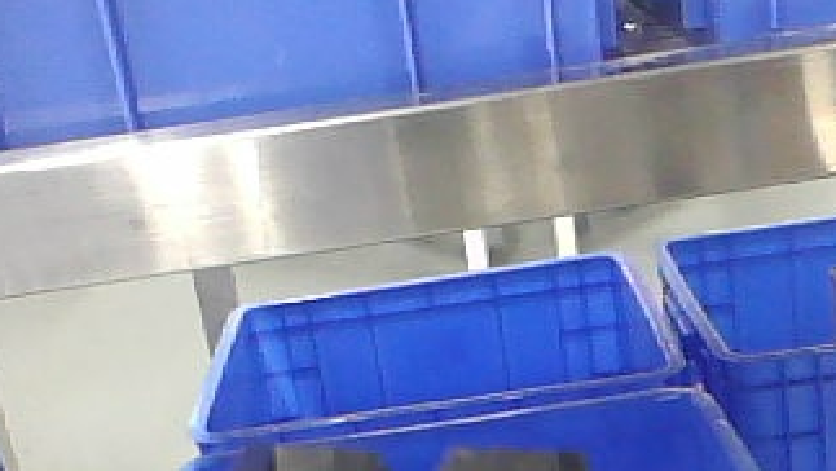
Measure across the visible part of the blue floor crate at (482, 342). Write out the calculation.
Real span ≈ 43.3 cm
Opposite edges: (206, 384), (656, 316)
Span in pixels = √((656 − 206)² + (384 − 316)²) = 455 px
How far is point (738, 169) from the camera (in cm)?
56.3
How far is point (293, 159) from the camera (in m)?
0.560
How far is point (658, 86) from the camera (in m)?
0.551
